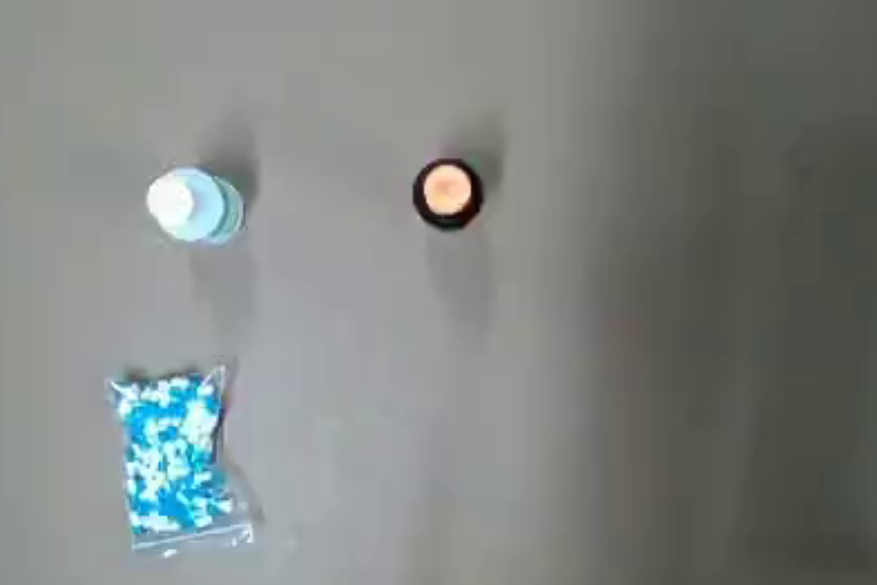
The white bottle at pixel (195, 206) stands 10.2 cm high.
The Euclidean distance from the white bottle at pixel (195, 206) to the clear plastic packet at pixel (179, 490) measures 22.2 cm.
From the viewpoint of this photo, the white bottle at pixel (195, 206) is 54.0 cm away.
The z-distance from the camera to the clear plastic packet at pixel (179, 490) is 65.0 cm.
